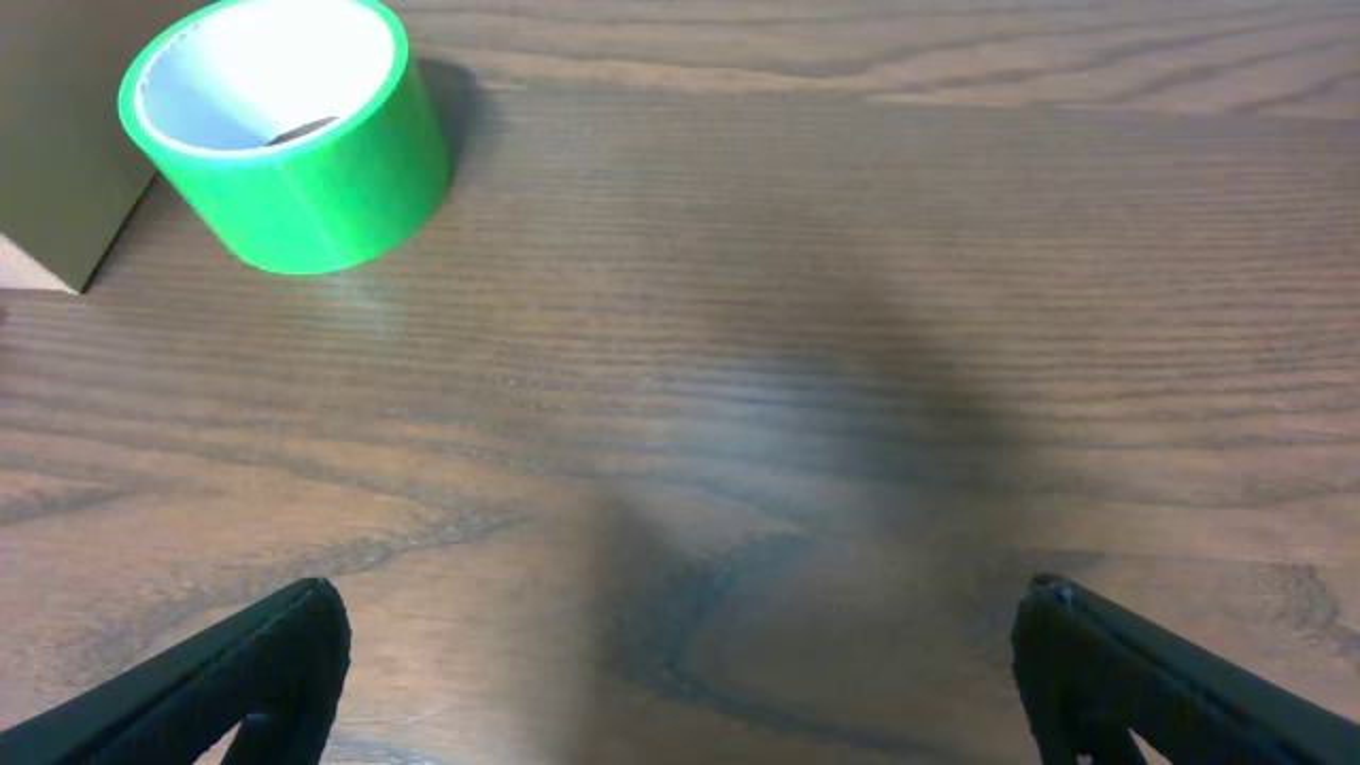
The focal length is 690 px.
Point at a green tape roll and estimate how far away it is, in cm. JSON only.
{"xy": [277, 109], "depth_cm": 26.1}
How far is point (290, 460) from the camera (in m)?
0.20
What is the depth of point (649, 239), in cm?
24.1
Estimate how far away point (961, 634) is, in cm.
17.6
